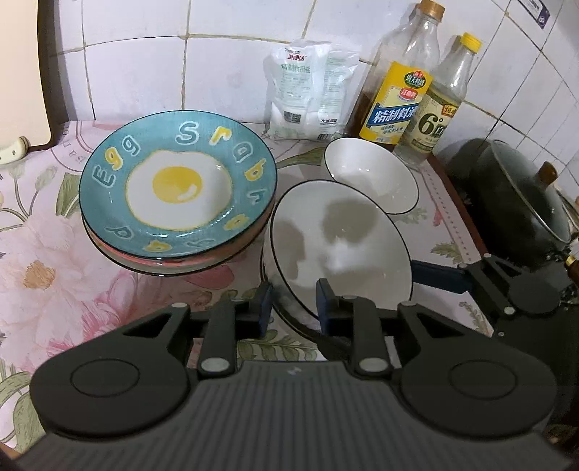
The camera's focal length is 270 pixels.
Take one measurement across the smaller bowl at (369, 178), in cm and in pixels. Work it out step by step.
True span ≈ 12.0 cm
Opposite edges: (328, 144), (418, 201)
Span in the image = √((418 − 328)² + (201 − 144)²) = 107 px
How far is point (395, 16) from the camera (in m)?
0.268
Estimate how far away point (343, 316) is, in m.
0.096
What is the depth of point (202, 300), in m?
0.220
